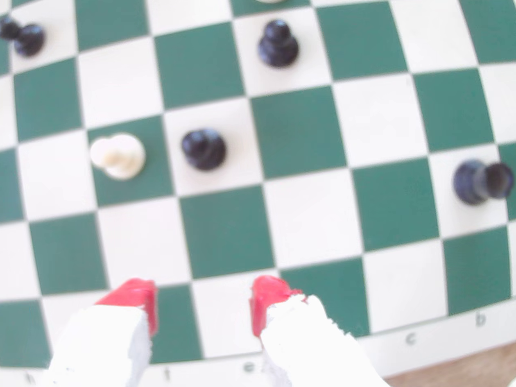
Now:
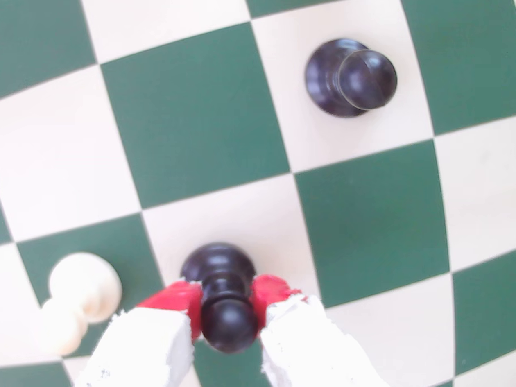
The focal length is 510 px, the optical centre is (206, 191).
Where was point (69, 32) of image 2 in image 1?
[138, 19]
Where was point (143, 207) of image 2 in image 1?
[165, 110]
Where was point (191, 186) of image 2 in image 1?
[192, 101]
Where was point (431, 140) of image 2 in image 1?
[330, 85]
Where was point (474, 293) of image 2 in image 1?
[367, 188]
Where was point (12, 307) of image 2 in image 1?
[73, 172]
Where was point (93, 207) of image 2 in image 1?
[137, 110]
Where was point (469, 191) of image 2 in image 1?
[357, 118]
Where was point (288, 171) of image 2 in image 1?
[245, 95]
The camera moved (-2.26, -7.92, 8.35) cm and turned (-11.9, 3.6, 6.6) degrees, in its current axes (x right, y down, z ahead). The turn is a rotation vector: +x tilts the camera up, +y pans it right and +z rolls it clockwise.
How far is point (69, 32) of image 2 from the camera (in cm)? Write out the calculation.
In image 1: (138, 19)
Lens distortion: too large to triangulate
Depth ≈ 11.3 cm
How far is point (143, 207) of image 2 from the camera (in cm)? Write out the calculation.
In image 1: (165, 110)
Lens distortion: small
Corrected for the turn = (165, 110) rotated by (11.9, -3.6, -6.6) degrees = (113, 3)
Shift in y = 3 − 207 = -204 px
Pixels from centre = 3 − 191 = -188 px
Depth = (focal length × move down − pixels from centre × move ahead) / shift = (510 × (-7.92) − (-188) × 8.35) / (-204) = (-4039.2 − (-1569.8)) / (-204) = -2469.4 / (-204) = 12.1 cm
